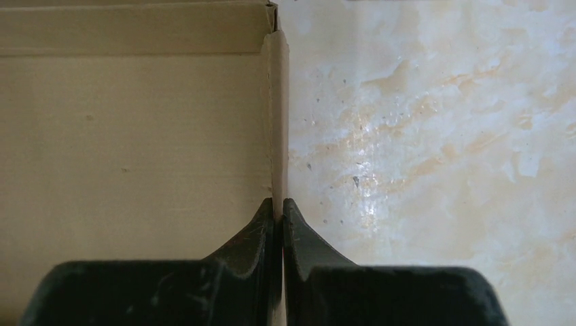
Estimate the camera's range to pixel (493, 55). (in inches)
Roughly 6.4 inches
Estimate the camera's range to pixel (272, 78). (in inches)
Roughly 6.0 inches
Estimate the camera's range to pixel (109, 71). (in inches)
Roughly 6.3 inches
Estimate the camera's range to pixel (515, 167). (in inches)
Roughly 7.0 inches
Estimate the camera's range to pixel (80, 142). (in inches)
Roughly 6.6 inches
